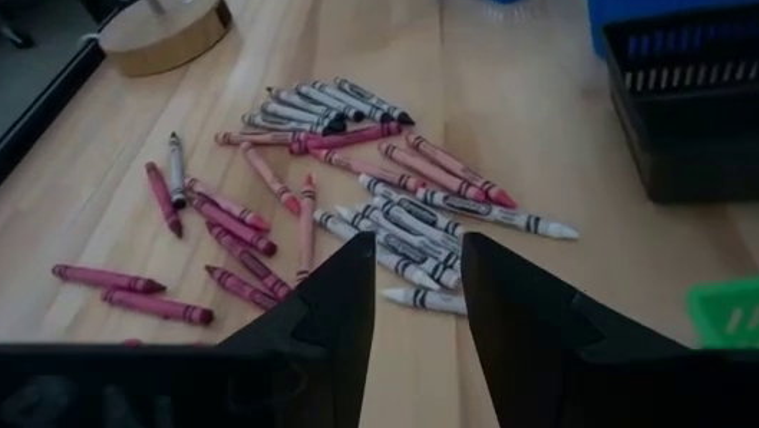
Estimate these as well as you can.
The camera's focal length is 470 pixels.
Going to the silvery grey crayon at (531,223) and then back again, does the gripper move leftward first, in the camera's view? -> no
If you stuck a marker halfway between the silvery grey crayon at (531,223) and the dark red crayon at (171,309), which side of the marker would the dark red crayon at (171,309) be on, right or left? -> left
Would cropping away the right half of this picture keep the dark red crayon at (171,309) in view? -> yes
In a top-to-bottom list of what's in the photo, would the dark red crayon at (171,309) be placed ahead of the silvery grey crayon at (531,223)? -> no
